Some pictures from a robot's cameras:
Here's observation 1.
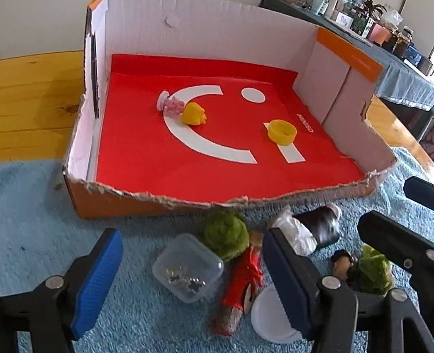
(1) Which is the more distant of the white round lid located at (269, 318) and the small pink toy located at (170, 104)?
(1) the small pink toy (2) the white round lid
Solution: (1) the small pink toy
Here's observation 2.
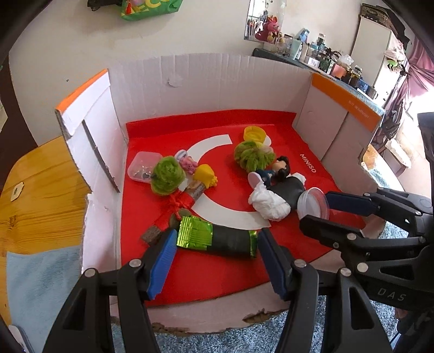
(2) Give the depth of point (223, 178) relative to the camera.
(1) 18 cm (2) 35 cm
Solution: (1) 18 cm
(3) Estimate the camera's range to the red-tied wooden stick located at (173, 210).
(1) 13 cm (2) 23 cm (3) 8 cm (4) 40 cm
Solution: (1) 13 cm
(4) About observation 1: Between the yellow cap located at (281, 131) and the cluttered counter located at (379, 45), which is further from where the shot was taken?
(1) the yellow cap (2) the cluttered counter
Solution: (2) the cluttered counter
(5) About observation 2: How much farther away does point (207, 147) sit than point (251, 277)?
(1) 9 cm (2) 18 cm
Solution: (1) 9 cm
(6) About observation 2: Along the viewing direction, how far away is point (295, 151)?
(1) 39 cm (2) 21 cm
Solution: (2) 21 cm
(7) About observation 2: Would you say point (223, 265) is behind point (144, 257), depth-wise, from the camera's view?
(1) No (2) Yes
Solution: (2) Yes
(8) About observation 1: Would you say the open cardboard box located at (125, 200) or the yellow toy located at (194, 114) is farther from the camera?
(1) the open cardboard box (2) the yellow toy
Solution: (2) the yellow toy
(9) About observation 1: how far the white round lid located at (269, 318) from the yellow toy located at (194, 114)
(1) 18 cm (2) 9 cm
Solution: (1) 18 cm
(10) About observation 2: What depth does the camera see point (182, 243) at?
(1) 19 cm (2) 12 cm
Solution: (2) 12 cm
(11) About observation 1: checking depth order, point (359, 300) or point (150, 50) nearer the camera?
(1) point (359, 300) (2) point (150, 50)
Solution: (1) point (359, 300)
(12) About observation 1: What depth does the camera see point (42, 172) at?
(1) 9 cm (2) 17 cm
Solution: (2) 17 cm
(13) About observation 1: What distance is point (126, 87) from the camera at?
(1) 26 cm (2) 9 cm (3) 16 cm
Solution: (1) 26 cm
